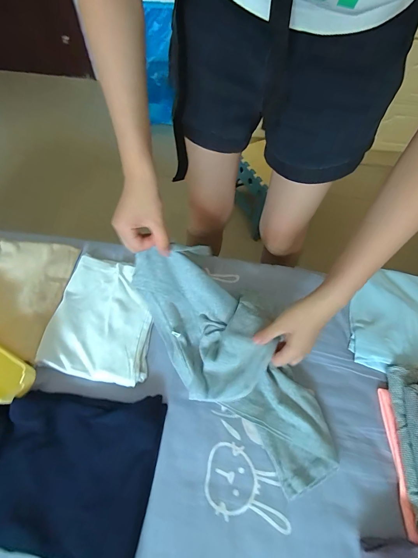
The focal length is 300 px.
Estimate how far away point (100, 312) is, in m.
0.516
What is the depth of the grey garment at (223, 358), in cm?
45.2
